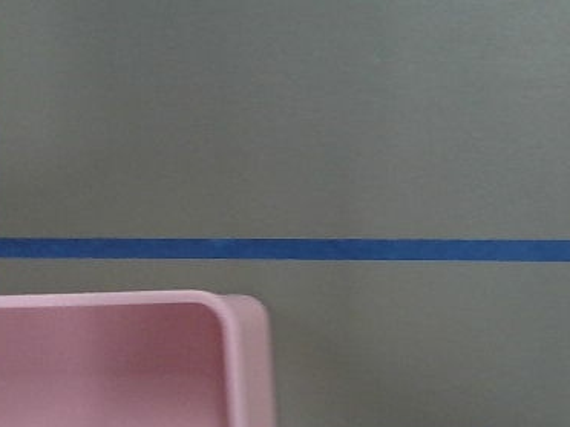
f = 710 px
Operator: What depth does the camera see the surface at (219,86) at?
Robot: Estimated at 35.3 cm.
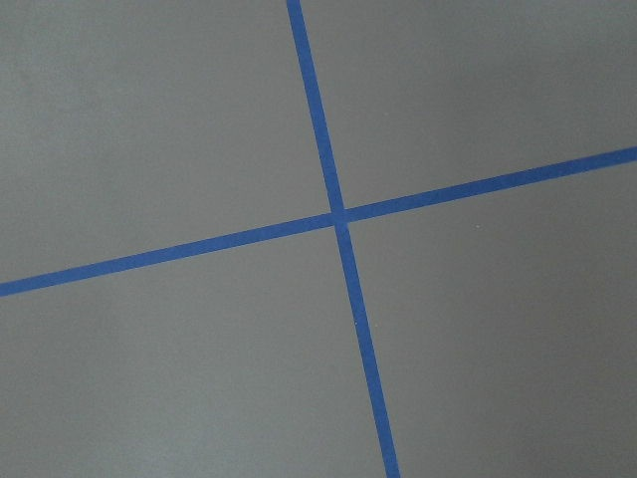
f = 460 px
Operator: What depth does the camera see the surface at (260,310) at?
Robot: Estimated at 35.2 cm.
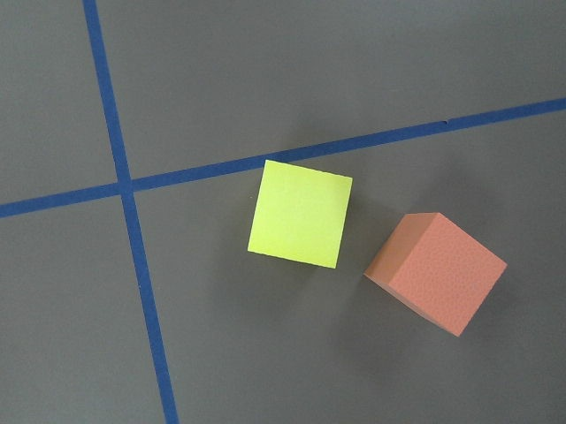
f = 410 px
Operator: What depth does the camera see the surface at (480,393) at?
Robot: Estimated at 32.6 cm.
